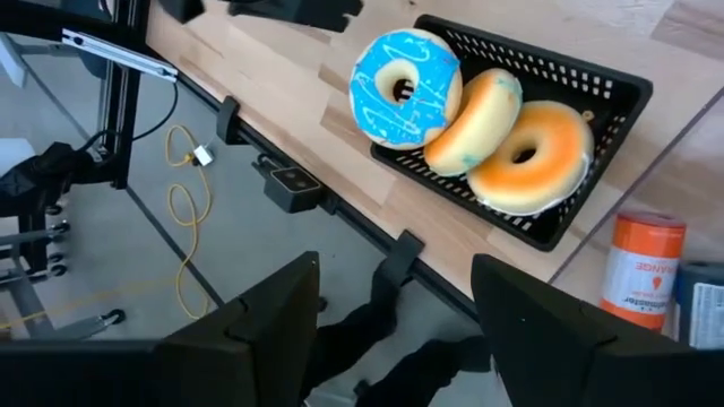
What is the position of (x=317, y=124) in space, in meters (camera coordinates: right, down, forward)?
(-0.050, -0.090, 0.407)

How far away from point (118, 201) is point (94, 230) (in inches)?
23.01

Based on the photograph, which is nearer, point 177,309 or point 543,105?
point 543,105

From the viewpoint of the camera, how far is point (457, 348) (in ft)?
4.106

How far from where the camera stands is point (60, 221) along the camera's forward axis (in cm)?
336.5

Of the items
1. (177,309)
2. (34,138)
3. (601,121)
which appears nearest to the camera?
(601,121)

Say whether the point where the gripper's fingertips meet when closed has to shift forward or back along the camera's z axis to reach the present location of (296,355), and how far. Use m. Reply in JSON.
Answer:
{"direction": "back", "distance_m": 0.026}

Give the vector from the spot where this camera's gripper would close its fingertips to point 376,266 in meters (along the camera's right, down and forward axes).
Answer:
(0.043, 0.214, 1.314)

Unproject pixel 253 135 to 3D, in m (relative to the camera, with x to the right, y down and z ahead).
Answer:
(-0.139, -0.091, 0.471)

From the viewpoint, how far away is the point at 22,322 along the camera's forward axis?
2950 millimetres

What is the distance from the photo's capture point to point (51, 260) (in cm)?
355.6

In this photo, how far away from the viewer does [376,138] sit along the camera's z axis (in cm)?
26.7

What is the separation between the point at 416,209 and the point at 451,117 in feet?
0.410

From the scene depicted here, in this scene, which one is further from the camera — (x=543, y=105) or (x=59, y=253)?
(x=59, y=253)

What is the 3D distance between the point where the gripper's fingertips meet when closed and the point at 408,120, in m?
0.163

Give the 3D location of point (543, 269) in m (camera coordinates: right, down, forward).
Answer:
(0.144, 0.051, 0.290)

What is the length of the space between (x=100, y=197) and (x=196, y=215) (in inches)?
53.83

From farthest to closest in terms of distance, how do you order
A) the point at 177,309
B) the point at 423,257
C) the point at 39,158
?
the point at 177,309
the point at 39,158
the point at 423,257

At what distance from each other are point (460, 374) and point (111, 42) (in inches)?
51.32

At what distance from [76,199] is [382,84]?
12.643 ft

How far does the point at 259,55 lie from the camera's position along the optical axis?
444 millimetres

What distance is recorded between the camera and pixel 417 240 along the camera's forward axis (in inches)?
13.76

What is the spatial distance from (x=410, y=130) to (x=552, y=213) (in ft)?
0.369

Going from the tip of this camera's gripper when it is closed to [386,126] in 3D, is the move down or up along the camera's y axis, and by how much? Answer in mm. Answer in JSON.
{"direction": "up", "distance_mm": 75}

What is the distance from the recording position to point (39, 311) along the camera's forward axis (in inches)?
120.09

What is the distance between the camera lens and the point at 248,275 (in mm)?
1904

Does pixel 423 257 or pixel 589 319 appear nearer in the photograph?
pixel 589 319
